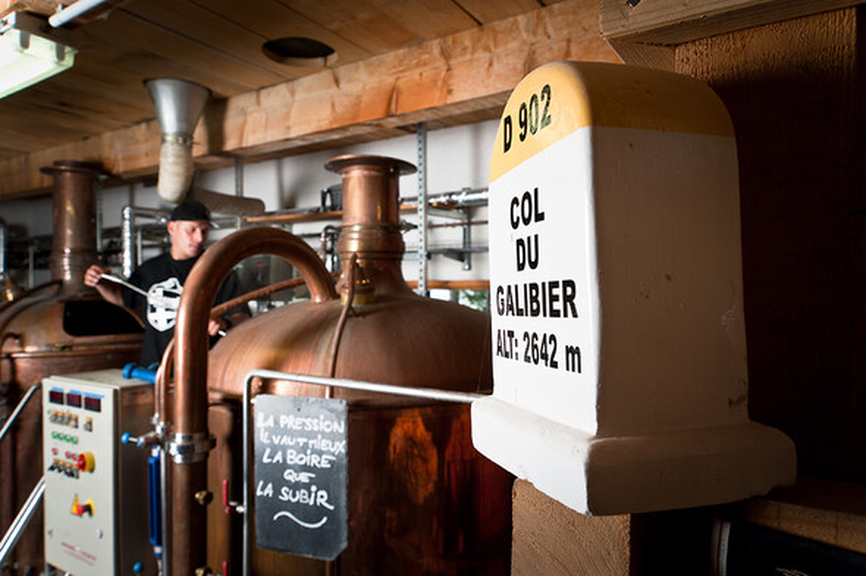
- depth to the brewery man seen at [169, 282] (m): 3.311
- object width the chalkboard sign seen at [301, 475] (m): 0.247
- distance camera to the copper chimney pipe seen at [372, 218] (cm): 251.2
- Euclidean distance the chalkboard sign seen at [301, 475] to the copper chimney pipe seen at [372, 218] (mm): 903
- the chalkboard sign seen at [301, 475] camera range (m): 2.028
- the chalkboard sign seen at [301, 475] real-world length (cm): 43.1
